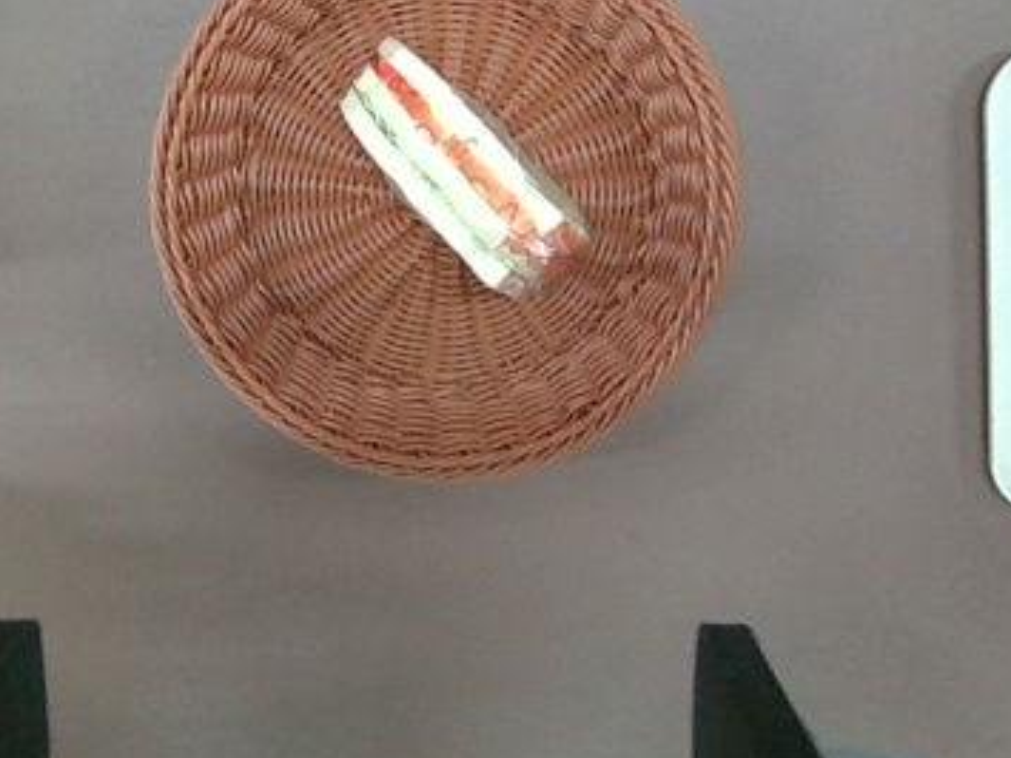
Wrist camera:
### What's smaller in real life, the basket at (254, 300) or the sandwich?
A) the basket B) the sandwich
B

### Picture-wise, does getting the basket at (254, 300) to the sandwich require moving it down or up?
A) down B) up
B

### In terms of the image's left and right, which way does the basket at (254, 300) go to reach the sandwich?
A) right B) left
A

